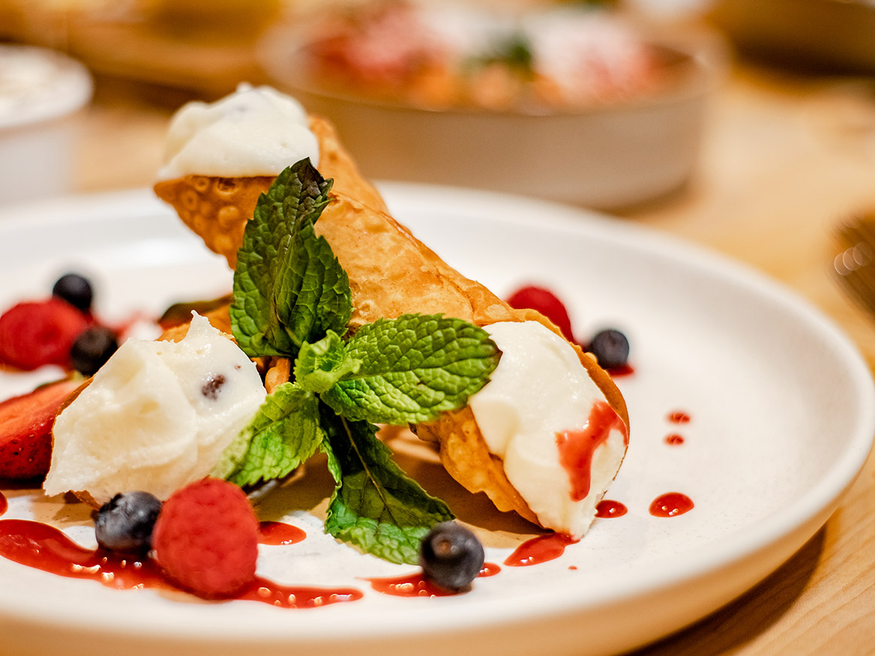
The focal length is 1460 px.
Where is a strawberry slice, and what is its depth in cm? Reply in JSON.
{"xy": [6, 435], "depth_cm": 30.0}
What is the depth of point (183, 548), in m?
0.266
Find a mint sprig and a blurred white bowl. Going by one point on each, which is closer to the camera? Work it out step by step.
Mint sprig: pixel (340, 373), depth ≈ 29.5 cm
Blurred white bowl: pixel (523, 136), depth ≈ 46.9 cm
Comparison: 29.5 < 46.9
Answer: mint sprig
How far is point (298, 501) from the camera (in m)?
0.303
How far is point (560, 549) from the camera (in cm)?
28.5
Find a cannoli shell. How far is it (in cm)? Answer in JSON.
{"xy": [381, 289], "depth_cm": 31.3}
